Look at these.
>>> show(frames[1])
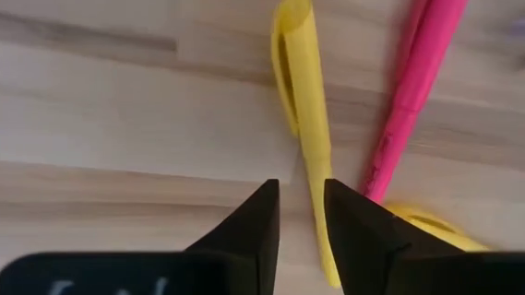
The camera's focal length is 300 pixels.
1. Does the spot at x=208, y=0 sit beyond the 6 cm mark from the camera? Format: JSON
{"value": true}
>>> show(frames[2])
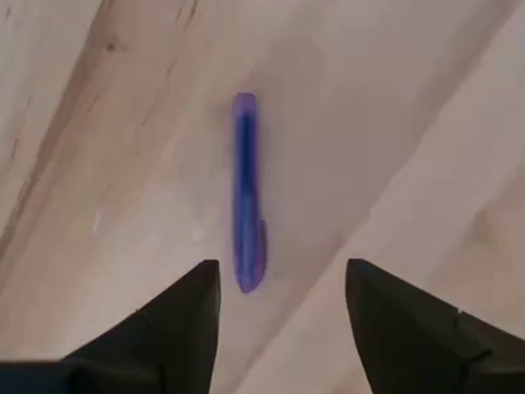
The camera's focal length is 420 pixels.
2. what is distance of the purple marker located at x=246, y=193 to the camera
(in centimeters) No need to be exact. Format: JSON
{"value_cm": 18}
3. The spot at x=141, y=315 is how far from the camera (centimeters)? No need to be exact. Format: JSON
{"value_cm": 7}
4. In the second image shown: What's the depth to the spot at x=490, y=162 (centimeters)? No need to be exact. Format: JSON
{"value_cm": 19}
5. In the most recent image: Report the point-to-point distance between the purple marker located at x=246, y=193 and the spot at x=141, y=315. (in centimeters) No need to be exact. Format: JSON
{"value_cm": 11}
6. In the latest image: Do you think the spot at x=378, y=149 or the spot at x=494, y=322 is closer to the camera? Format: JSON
{"value": "spot at x=378, y=149"}
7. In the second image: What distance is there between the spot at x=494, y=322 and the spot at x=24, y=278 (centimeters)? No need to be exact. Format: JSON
{"value_cm": 23}
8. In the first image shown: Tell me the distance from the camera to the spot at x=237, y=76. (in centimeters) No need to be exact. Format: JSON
{"value_cm": 11}
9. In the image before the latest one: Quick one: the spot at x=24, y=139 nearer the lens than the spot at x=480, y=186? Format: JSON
{"value": true}
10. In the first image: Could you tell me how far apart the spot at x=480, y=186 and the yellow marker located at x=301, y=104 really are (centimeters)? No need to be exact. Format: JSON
{"value_cm": 11}
